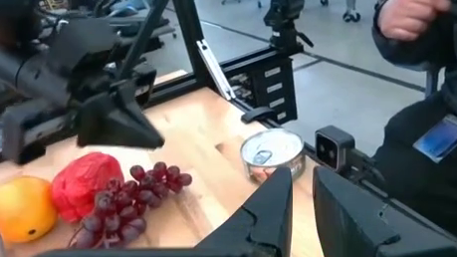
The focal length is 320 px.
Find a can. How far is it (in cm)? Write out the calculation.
Pixel: (272, 150)
Edges: (242, 158), (302, 151)
Apparent size = sqrt((302 - 242)**2 + (158 - 151)**2) = 60 px
Physical size ~ 7.9 cm
Distance from the camera = focal length * physical size / apparent size = 320 * 7.9 / 60 = 42.1 cm
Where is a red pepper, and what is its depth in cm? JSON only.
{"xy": [82, 178], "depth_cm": 38.3}
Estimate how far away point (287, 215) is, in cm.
7.5
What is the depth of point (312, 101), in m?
2.467
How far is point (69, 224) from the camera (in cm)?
40.6
